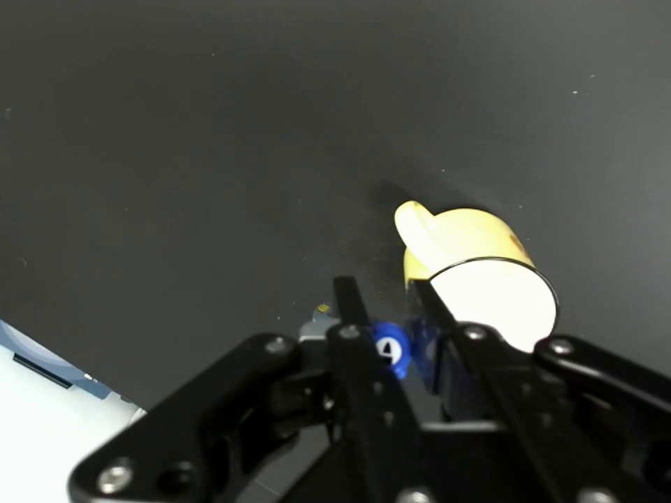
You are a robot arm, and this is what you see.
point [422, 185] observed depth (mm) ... 391
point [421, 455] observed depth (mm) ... 79
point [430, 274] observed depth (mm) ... 325
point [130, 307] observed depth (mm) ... 461
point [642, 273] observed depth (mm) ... 422
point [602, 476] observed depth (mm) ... 77
